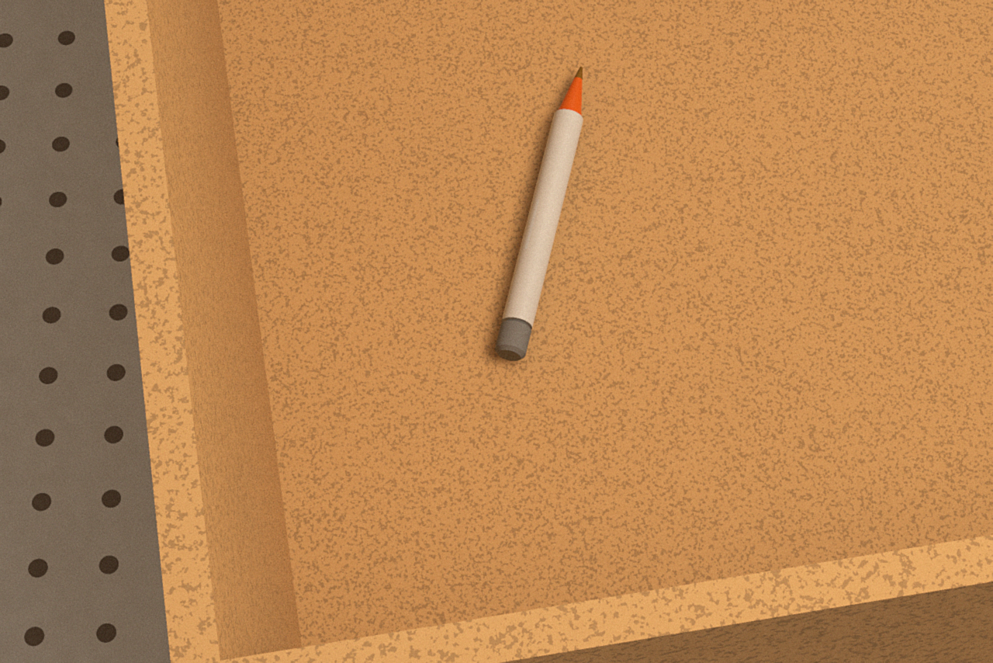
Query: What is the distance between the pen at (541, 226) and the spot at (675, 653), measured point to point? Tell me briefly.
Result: Around 10.5 inches, point to point.
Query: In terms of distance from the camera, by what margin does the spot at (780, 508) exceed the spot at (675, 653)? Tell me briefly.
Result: 9.1 inches, approximately.
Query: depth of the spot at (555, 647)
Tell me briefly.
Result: Roughly 9.8 inches.
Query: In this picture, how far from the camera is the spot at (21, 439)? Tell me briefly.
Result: Depth: 19.6 inches.
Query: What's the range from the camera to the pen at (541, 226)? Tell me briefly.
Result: The pen at (541, 226) sits about 20.2 inches away.
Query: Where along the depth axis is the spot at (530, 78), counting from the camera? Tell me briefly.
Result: I'd say 21.4 inches.
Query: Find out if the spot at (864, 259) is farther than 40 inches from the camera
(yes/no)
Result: no
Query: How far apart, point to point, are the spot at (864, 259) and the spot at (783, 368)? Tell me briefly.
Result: I get 1.5 inches.
